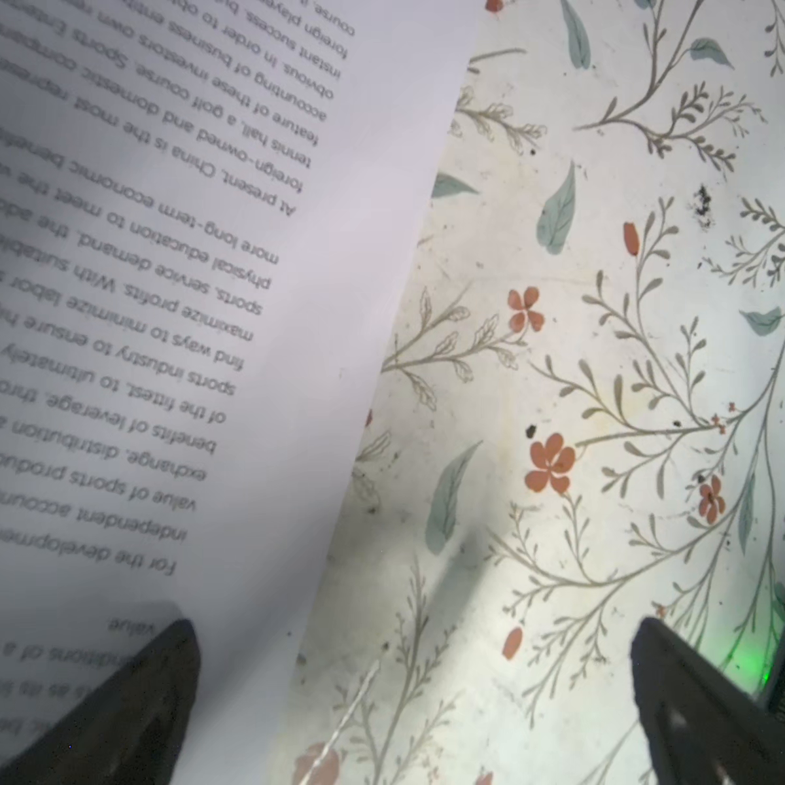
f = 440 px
Q1. The distance from the gripper fingertips to the paper near (57,341) is what?
A1. 9.5 centimetres.

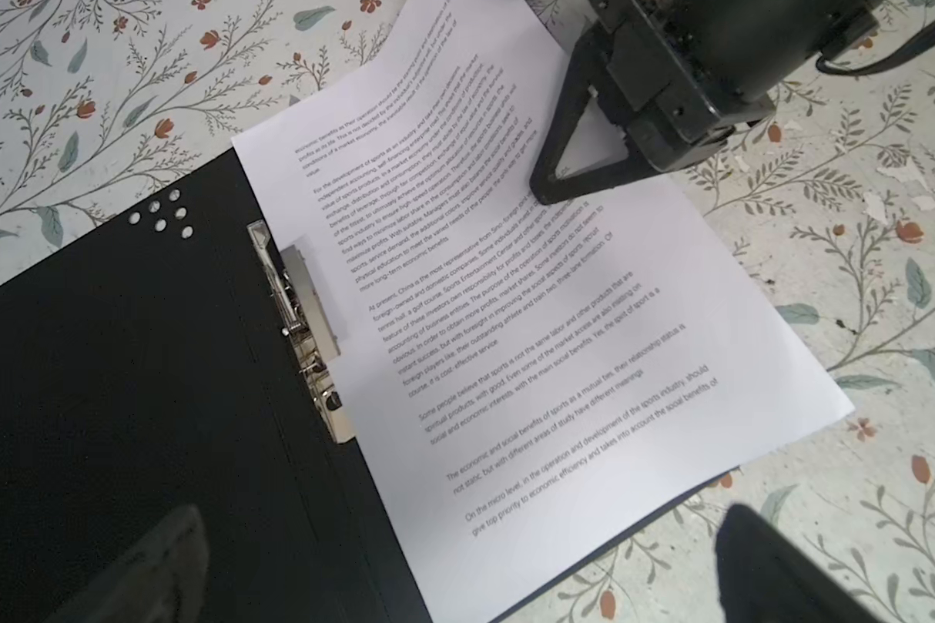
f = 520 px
Q2. The distance from the gripper fingertips to the metal clip near (306,329) is what?
A2. 22.3 centimetres.

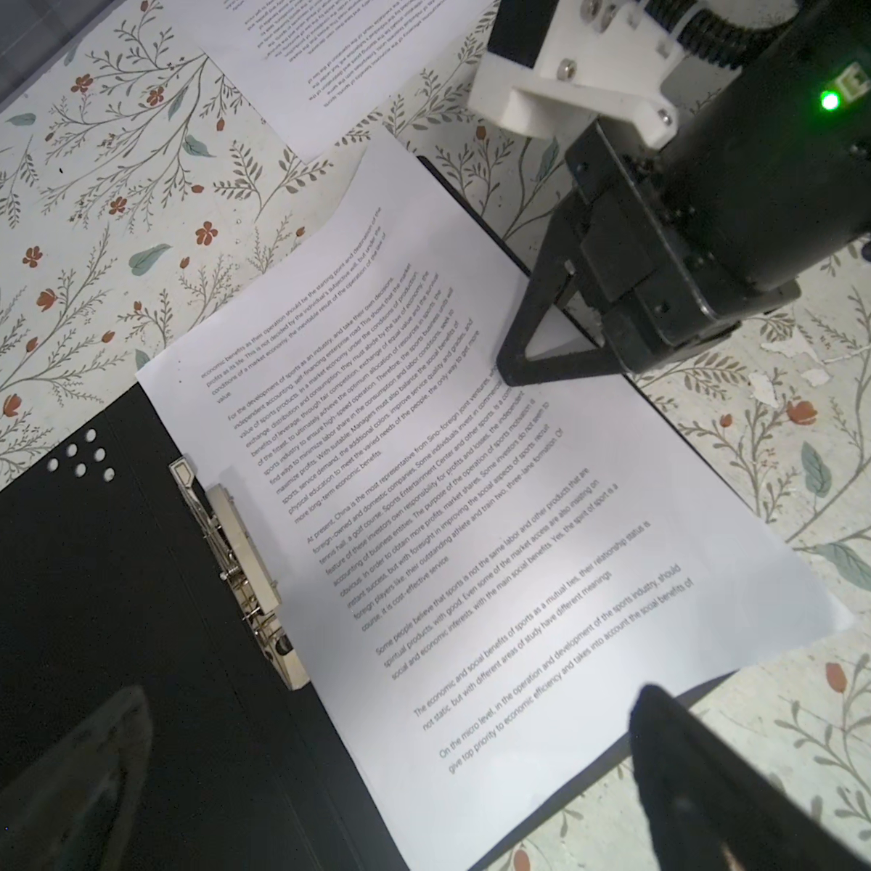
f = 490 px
Q3. The distance from the gripper fingertips to the printed file sheet near (483,528) is what?
A3. 16.1 centimetres.

